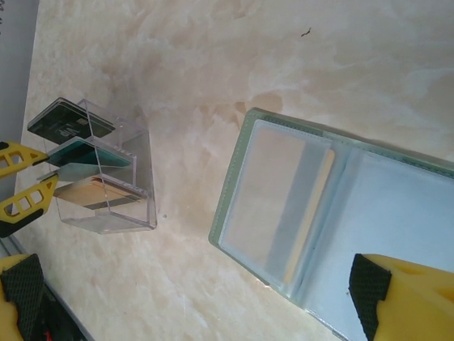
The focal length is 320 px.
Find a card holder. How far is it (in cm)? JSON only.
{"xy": [397, 195], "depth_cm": 15.6}
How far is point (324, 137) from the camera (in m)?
0.19
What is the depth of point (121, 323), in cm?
32.4
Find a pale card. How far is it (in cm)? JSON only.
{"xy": [272, 179], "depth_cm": 20.5}
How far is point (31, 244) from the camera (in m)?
0.52
